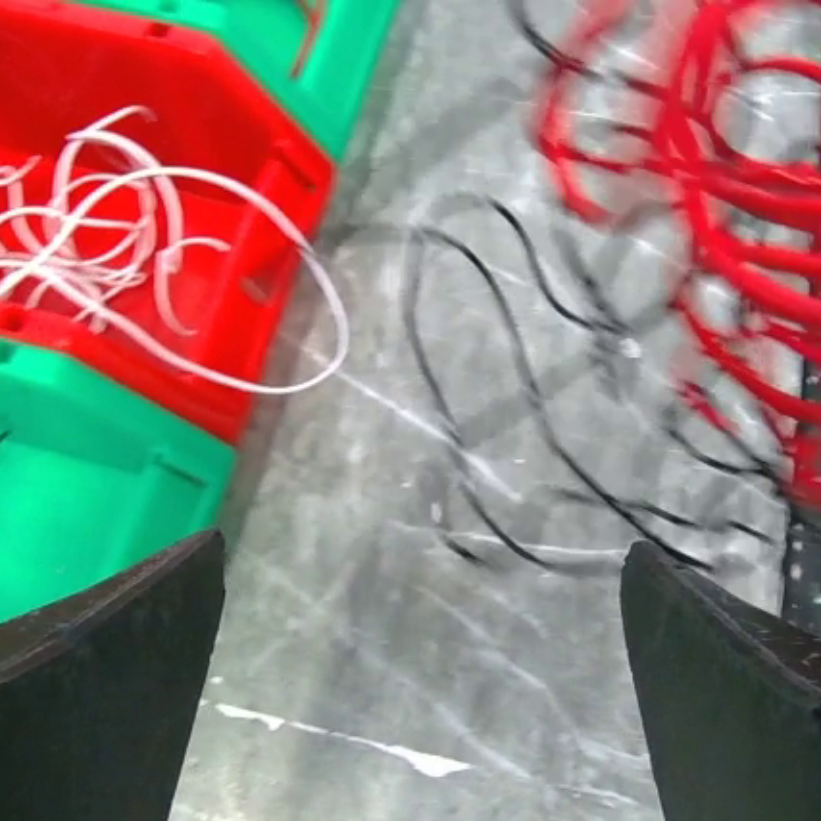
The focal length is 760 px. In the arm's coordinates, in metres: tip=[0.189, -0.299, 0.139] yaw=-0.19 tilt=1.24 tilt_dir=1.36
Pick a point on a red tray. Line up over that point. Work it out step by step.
Red tray: pixel (27, 72)
Spot straight below the gripper: (416, 641)
Offset right in the picture: about -0.147 m
Offset up in the picture: about 0.191 m
Picture right, in the arm's axes = (cos(yaw), sin(yaw)) = (cos(-0.19), sin(-0.19)) = (0.982, -0.189)
Picture up, in the arm's axes = (-sin(yaw), cos(yaw)) = (0.189, 0.982)
Move = offset right * picture right + offset up * picture up = -0.147 * (0.982, -0.189) + 0.191 * (0.189, 0.982) = (-0.108, 0.215) m
New position = tip + move = (0.189, -0.299) + (-0.108, 0.215) = (0.081, -0.084) m
Length of the move = sqrt((-0.108)^2 + 0.215^2) = 0.241 m
Lined up before moving (within 0.02 m)? 0.241 >= 0.02, so no
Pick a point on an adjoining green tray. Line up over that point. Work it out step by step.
Adjoining green tray: pixel (6, 479)
Spot straight below the gripper: (416, 641)
Offset right in the picture: about -0.150 m
Offset up in the picture: about 0.053 m
Picture right, in the arm's axes = (cos(yaw), sin(yaw)) = (cos(-0.19), sin(-0.19)) = (0.982, -0.189)
Picture up, in the arm's axes = (-sin(yaw), cos(yaw)) = (0.189, 0.982)
Move = offset right * picture right + offset up * picture up = -0.150 * (0.982, -0.189) + 0.053 * (0.189, 0.982) = (-0.137, 0.080) m
New position = tip + move = (0.189, -0.299) + (-0.137, 0.080) = (0.052, -0.219) m
Length of the move = sqrt((-0.137)^2 + 0.080^2) = 0.159 m
Lined up before moving (within 0.02 m)? 0.159 >= 0.02, so no
